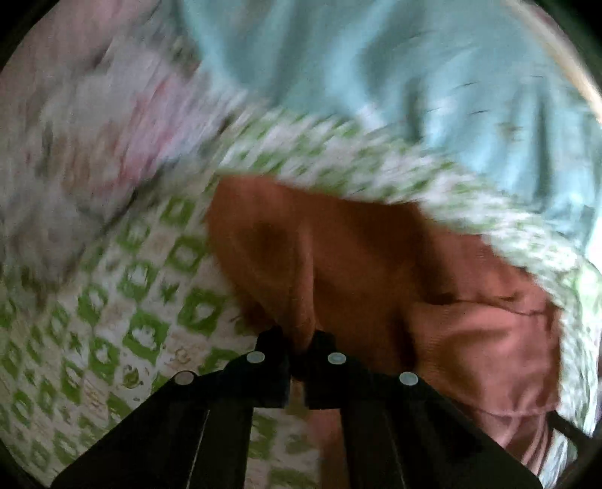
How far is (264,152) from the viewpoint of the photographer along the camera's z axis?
27.2cm

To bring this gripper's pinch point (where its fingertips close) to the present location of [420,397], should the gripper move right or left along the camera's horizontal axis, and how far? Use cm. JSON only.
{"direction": "right", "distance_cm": 4.0}

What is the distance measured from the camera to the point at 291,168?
26.6 cm

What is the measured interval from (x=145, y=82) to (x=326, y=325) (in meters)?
0.353

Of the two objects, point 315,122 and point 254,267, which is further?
point 315,122

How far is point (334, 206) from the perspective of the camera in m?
0.226

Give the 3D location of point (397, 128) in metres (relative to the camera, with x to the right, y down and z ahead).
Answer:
(0.150, -0.185, 0.286)

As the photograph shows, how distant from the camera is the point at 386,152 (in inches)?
10.93

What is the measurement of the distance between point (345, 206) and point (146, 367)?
0.794ft

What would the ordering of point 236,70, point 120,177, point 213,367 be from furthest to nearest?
point 236,70
point 120,177
point 213,367

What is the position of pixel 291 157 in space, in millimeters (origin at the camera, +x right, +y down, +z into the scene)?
(-7, -118, 272)

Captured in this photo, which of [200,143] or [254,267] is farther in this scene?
[200,143]

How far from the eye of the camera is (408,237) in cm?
20.4

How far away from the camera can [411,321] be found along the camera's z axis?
17.3cm

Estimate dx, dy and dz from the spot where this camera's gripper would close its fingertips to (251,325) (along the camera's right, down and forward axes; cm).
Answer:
(-3.7, 2.6, 5.5)

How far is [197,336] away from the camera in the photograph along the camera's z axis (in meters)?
0.177

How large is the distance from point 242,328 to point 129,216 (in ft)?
0.626

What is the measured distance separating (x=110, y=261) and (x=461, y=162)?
48.5 centimetres

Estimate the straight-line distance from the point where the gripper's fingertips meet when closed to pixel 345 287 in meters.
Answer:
0.070

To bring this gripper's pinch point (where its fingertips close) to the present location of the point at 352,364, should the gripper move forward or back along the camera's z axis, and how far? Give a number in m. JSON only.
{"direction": "back", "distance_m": 0.054}

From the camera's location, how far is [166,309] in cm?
18.2

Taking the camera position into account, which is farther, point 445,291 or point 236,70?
point 236,70

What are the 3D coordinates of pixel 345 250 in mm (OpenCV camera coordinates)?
(43, -2, 205)

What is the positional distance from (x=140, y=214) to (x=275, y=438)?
270 millimetres

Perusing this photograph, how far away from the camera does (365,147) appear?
0.280 metres

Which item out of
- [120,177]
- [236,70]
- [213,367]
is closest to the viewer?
[213,367]

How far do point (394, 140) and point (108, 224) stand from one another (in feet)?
1.294
